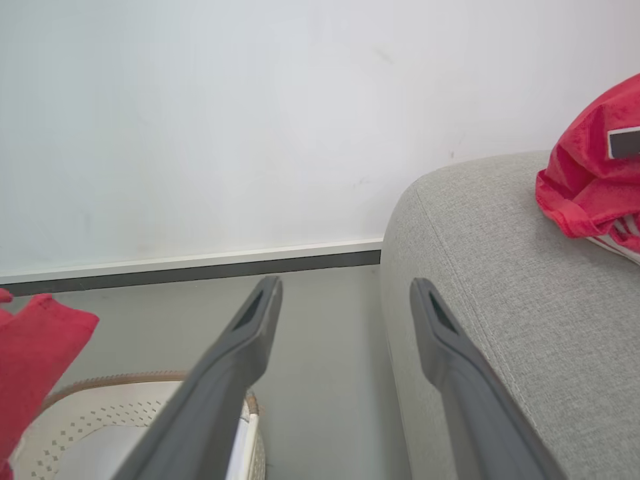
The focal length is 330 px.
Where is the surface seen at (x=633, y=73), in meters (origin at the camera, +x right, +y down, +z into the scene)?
(0.545, -0.295, 0.518)

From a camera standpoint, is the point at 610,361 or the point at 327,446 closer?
the point at 610,361

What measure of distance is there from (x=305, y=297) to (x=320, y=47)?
47.3 cm

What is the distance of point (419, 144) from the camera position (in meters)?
0.61

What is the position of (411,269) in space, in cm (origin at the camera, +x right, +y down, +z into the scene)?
(9.0, 2.9, 31.8)

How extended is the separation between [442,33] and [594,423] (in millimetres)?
564

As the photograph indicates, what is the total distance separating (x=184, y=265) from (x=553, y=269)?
0.74 m

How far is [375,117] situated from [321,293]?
0.37 metres

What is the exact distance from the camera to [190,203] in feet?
2.30

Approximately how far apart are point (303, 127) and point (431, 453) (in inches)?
21.25

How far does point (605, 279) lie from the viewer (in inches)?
7.46

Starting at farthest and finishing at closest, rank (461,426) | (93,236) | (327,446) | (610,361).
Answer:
(93,236) → (327,446) → (610,361) → (461,426)

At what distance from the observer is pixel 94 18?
0.53m

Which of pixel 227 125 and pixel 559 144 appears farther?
pixel 227 125

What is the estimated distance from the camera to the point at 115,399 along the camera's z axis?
0.44m

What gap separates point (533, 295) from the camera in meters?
0.20

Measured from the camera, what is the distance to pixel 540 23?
49.5cm

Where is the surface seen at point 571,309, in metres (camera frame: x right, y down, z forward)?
(0.156, 0.043, 0.184)

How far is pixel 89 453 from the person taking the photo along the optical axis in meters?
0.43

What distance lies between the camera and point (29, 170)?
0.67m

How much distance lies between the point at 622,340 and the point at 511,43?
21.08 inches

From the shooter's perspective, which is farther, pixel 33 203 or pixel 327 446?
pixel 33 203

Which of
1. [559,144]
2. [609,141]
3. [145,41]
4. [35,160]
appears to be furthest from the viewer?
[35,160]
